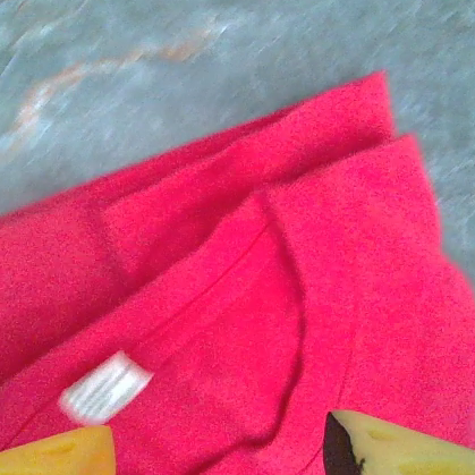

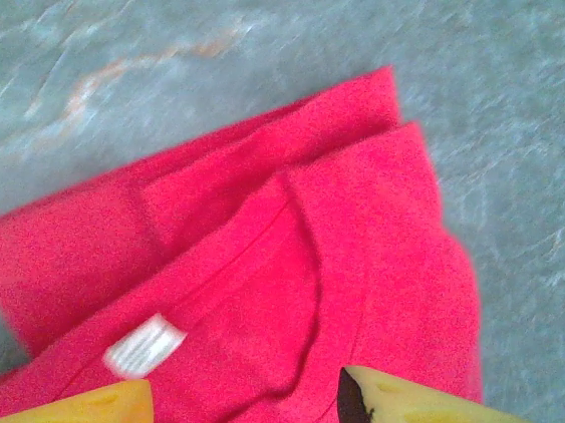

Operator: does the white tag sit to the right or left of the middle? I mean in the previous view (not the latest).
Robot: Left.
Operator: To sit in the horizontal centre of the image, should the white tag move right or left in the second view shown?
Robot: Right.
